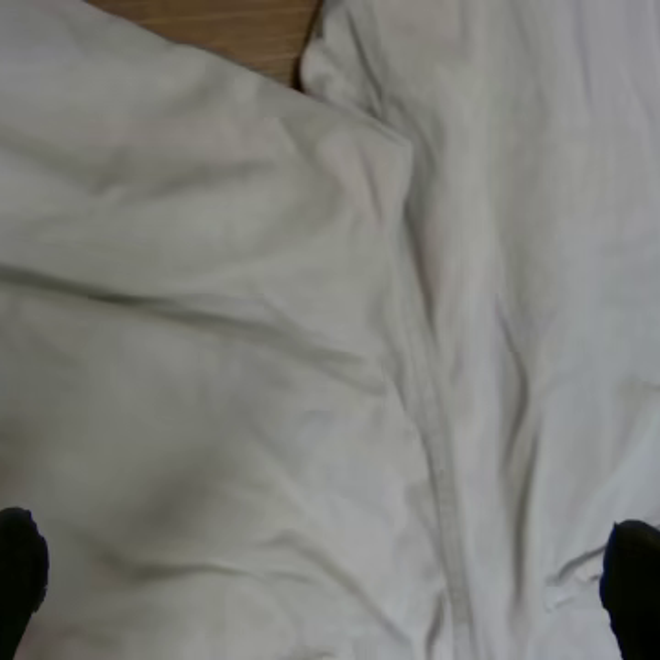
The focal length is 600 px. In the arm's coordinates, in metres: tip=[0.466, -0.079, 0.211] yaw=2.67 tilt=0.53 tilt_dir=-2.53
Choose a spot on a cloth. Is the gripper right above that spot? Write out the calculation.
Cloth: at (349, 336)
Going straight down, the gripper lands at: (211, 397)
Offset right in the image ≈ 0.072 m
Offset up in the image ≈ 0.032 m
Image right, in the arm's axes = (cos(yaw), sin(yaw)) = (cos(2.67), sin(2.67)) = (-0.891, 0.454)
Image up, in the arm's axes = (-sin(yaw), cos(yaw)) = (-0.454, -0.891)
Move = offset right × image right + offset up × image up = 0.072 × (-0.891, 0.454) + 0.032 × (-0.454, -0.891) = (-0.079, 0.004) m
Goal = tip + move = (0.466, -0.079) + (-0.079, 0.004) = (0.387, -0.075) m
Length of the move = √((-0.079)² + 0.004²) = 0.079 m
Lined up (within 0.02 m)? 0.079 ≥ 0.02, so no
